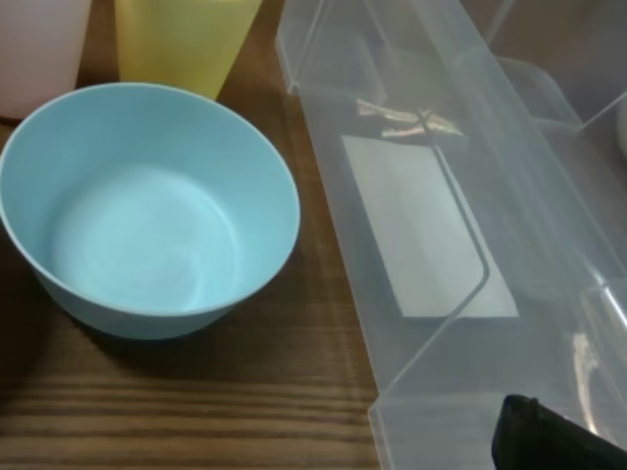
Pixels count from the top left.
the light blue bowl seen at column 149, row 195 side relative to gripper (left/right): left
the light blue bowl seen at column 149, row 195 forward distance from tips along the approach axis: 17.6cm
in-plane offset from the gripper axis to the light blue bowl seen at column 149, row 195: 4.5cm left, 2.9cm down
